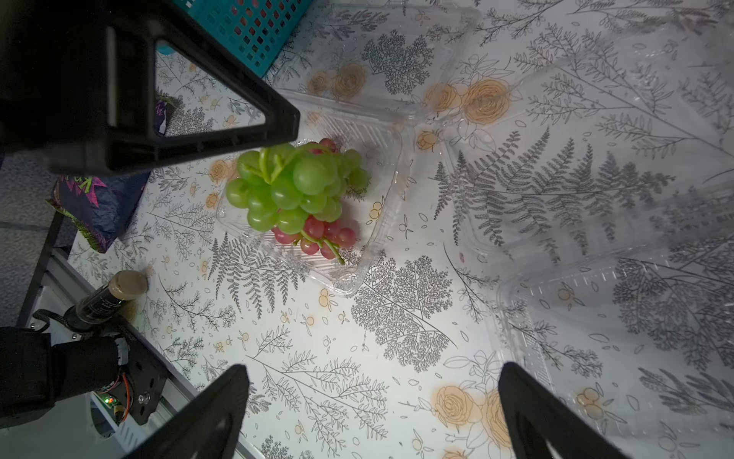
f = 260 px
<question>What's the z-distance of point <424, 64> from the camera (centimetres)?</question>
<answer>approx. 25.3 centimetres</answer>
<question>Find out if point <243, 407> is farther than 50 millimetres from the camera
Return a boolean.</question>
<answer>true</answer>
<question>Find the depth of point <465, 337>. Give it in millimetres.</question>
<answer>approx. 207 millimetres</answer>
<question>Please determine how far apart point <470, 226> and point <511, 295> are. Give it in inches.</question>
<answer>approx. 2.3 inches</answer>
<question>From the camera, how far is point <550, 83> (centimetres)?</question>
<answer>approx. 20.9 centimetres</answer>
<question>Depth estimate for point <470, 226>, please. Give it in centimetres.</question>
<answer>approx. 21.7 centimetres</answer>
